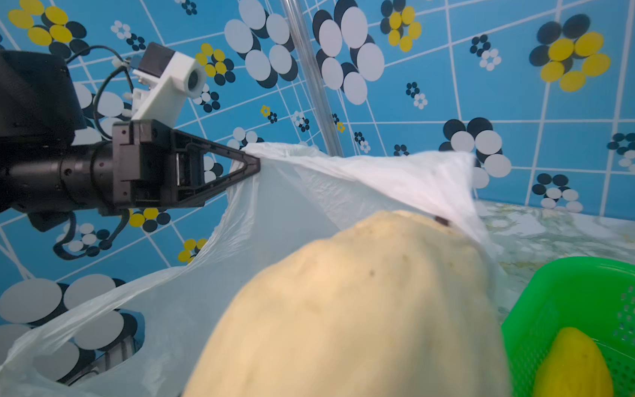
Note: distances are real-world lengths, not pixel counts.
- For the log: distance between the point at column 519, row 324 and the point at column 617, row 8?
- 45.5 cm.
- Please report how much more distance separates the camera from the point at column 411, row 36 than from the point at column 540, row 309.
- 28.0 cm.
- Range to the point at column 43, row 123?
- 21.6 cm.
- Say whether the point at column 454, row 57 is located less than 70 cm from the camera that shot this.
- Yes.
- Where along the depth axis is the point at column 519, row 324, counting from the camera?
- 25.9 cm.
